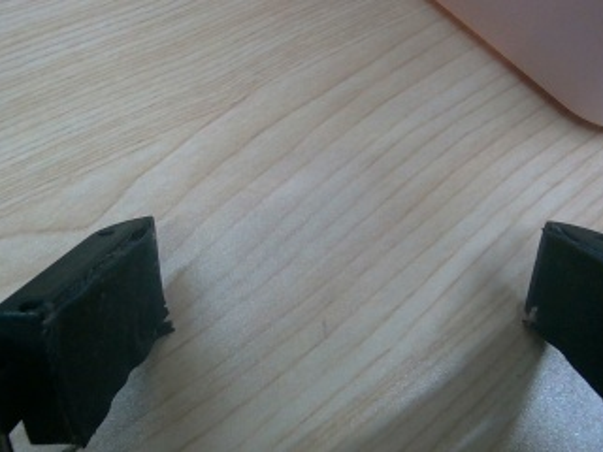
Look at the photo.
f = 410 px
3D dist point (360,32) to point (157,87) (inches) = 3.2
farther item, point (176,298) vs point (119,330) = point (176,298)
nearest to cam (point (343,339)|point (360,32)) = point (343,339)
point (343,339) to point (114,112) dist (inches) = 4.4
farther-by point (114,112) vs point (74,309) (inches) = 3.2
